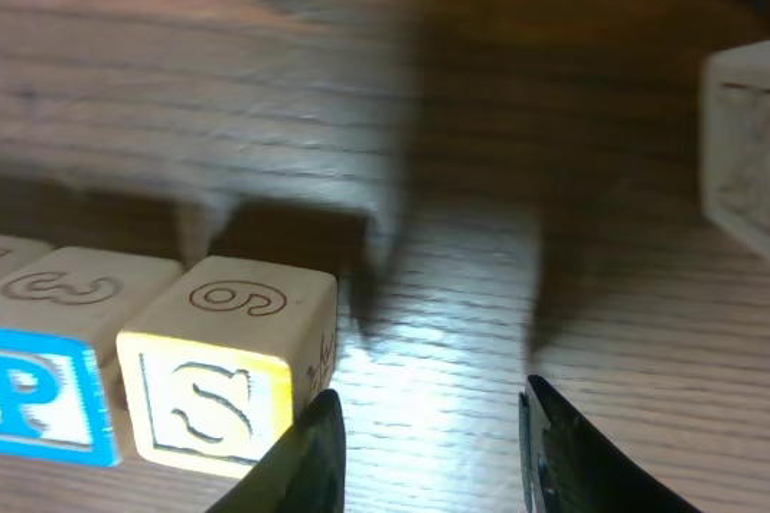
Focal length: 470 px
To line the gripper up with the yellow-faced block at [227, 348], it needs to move 1.2 inches to the left.
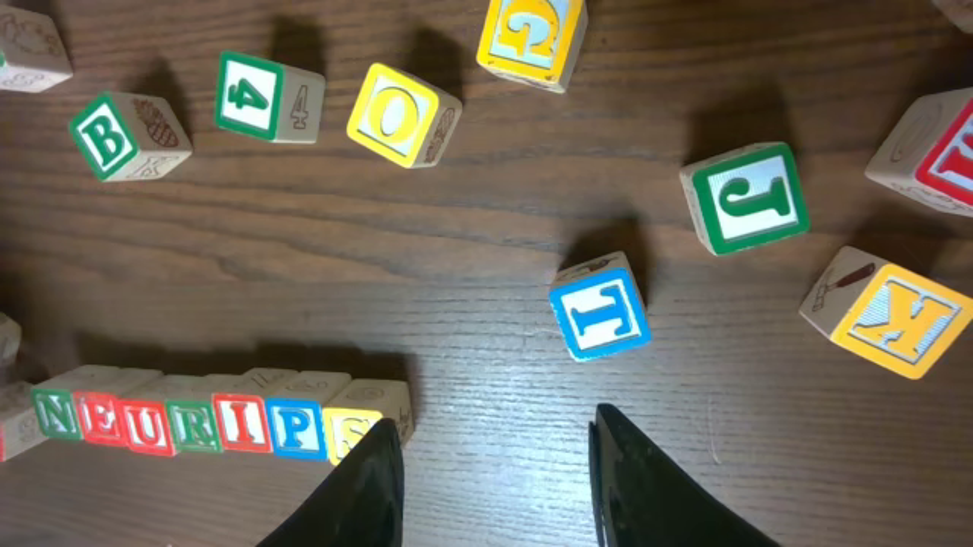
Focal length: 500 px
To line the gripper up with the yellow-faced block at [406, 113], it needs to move 1.1 inches to the left.
